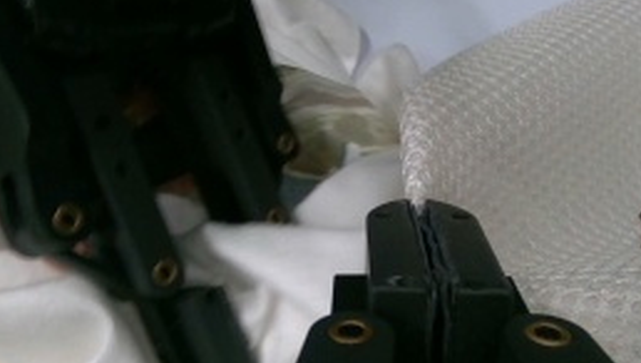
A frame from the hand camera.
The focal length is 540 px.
> How far off is the spot at pixel (x=403, y=336) from the spot at pixel (x=518, y=50), in m?
About 0.125 metres.
> How far away from the viewer does the spot at pixel (x=403, y=336) sit, in m?
About 0.075 metres.
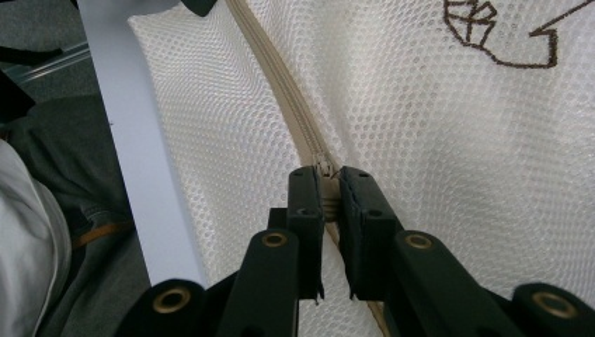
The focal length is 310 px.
> How far off is the spot at pixel (x=545, y=173) from the spot at pixel (x=396, y=282), in m?
About 0.094 metres.
> How far away from the viewer does the spot at pixel (x=545, y=173) sit, in m?
About 0.118 metres.
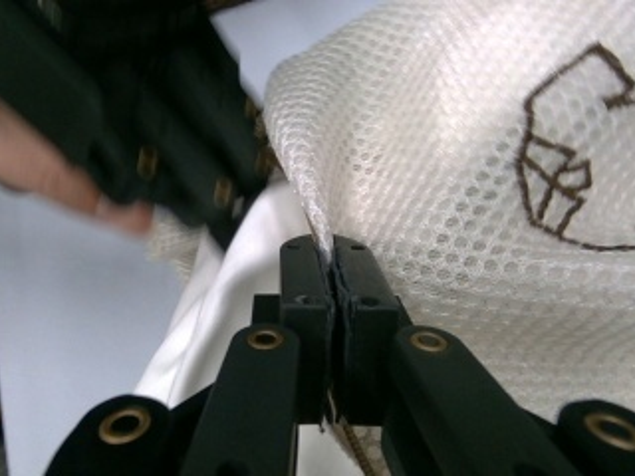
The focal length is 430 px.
> How far off is the spot at pixel (x=191, y=157) from the spot at pixel (x=4, y=30), in m?
About 0.056 metres.
> How far away from the viewer does the spot at pixel (x=411, y=431) sit, in m?
About 0.066 metres.
